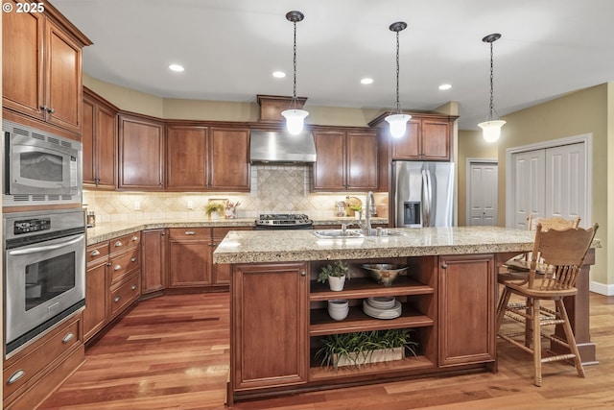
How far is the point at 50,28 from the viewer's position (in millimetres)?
2053

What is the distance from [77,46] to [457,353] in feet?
11.3

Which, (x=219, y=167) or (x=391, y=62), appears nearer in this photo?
(x=391, y=62)

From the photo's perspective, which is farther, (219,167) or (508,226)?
(508,226)

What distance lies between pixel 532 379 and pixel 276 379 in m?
1.72

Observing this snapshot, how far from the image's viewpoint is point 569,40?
2.94 m

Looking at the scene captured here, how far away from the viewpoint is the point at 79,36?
2307 mm

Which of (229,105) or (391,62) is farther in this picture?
(229,105)

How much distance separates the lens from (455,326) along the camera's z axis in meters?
2.17

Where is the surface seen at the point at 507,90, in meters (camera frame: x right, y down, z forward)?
(2.66, -1.51, 4.25)

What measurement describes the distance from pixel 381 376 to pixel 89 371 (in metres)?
2.07

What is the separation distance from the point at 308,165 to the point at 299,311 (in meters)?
3.18

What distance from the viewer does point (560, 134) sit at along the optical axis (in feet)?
14.8

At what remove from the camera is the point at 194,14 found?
8.40ft

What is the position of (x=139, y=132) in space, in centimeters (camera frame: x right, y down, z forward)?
(-211, -91, 406)

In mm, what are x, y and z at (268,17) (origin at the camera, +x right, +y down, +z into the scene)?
(-312, -1502, 2584)

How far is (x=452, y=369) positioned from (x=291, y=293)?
127 cm

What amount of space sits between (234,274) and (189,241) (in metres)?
2.42

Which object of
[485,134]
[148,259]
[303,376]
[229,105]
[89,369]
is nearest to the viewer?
[303,376]

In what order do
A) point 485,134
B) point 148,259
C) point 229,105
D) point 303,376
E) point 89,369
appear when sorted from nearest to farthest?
point 303,376, point 89,369, point 485,134, point 148,259, point 229,105

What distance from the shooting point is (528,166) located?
202 inches

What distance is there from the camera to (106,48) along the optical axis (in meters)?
3.08

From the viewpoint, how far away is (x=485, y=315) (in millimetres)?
2211
